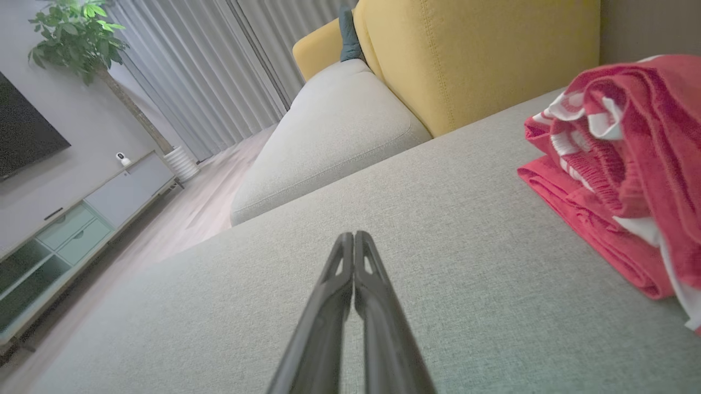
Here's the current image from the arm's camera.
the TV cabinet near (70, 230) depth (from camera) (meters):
1.841
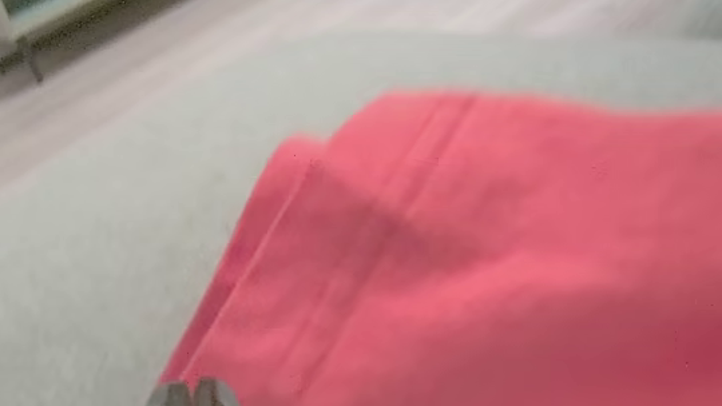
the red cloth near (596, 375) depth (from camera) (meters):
0.115
